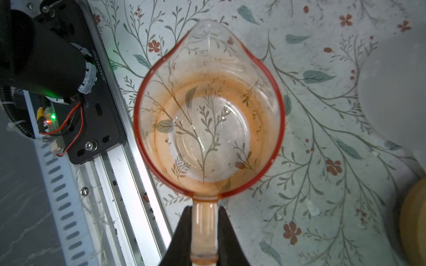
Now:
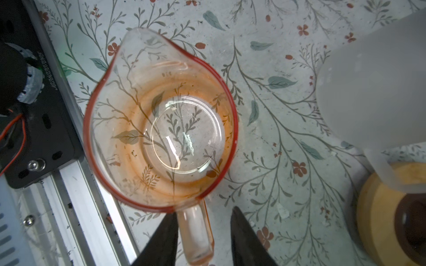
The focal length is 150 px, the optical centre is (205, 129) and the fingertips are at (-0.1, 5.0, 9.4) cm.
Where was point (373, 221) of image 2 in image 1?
[420, 229]
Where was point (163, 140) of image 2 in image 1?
[195, 130]
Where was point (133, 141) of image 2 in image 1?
[168, 130]
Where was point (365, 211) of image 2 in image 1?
[411, 217]
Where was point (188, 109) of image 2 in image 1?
[219, 102]
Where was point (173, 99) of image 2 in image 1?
[206, 92]
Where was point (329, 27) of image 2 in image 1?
[378, 15]
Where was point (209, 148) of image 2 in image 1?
[239, 140]
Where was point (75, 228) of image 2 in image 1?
[119, 202]
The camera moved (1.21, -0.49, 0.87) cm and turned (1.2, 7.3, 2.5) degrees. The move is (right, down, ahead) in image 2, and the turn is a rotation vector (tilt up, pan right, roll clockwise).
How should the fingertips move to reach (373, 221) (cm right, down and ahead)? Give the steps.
Same point in image 1: (420, 229)
Lens distortion: small
With the camera's turn undone = (420, 229) rotated by (-1.2, -7.3, -2.5) degrees = (376, 210)
Shift in y = 210 − 221 = -11 px
Pixels from centre = 210 − 129 = 81 px
Depth = (focal length × move down − pixels from centre × move ahead) ÷ shift = (150 × (-0.49) − 81 × 0.87) ÷ (-11) = (-73.5 − 70.47) ÷ (-11) = -143.97 ÷ (-11) = 13.1 cm
Right of the camera ≈ 14.7 cm
Down from the camera ≈ 7.5 cm
Offset = (right, down, depth) − fingertips = (14.7, 7.5, 13.1) − (-0.1, 5.0, 9.4) = (14.8, 2.5, 3.7) cm
Between the fingers? no
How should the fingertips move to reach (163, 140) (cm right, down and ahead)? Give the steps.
Same point in image 1: (195, 130)
Lens distortion: small
With the camera's turn undone = (195, 130) rotated by (-1.2, -7.3, -2.5) degrees = (176, 134)
Shift in x = 176 − 163 = 13 px
Pixels from centre = 176 − 205 = -29 px
Depth = (focal length × move right − pixels from centre × move ahead) ÷ shift = (150 × 1.21 − (-29) × 0.87) ÷ 13 = (181.5 − (-25.23)) ÷ 13 = 206.73 ÷ 13 = 15.9 cm
Right of the camera = (x − centre x) × depth ÷ focal length = (163 − 205) × 15.9 ÷ 150 = -4.5 cm
Down from the camera = (y − centre y) × depth ÷ focal length = (140 − 129) × 15.9 ÷ 150 = 1.2 cm
Offset = (right, down, depth) − fingertips = (-4.5, 1.2, 15.9) − (-0.1, 5.0, 9.4) = (-4.4, -3.8, 6.5) cm
Between the fingers? no
